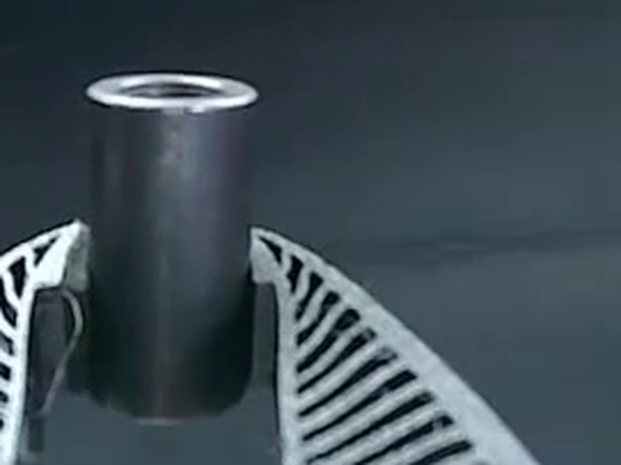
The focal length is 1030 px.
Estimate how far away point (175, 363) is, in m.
0.124
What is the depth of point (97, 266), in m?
0.127
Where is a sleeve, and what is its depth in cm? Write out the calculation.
Location: (173, 202)
Opposite edges: (90, 242), (250, 250)
Apparent size = sqrt((250 - 90)^2 + (250 - 242)^2) = 160 px
Physical size ≈ 2.0 cm
Distance = focal length * physical size / apparent size = 1030 * 2.0 / 160 = 12.9 cm
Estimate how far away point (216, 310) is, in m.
0.125
